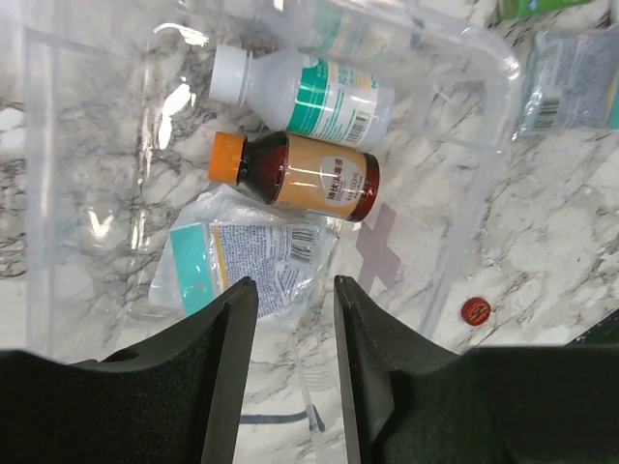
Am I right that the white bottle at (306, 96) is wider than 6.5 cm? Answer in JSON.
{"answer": false}
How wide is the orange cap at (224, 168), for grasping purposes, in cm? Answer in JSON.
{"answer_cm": 1.5}
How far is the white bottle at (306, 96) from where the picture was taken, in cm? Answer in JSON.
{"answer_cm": 19.8}
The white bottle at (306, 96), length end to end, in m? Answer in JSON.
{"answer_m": 0.098}
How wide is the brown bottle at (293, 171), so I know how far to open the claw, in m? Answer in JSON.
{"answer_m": 0.040}
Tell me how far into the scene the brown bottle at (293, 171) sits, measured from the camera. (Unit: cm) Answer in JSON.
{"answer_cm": 21.3}
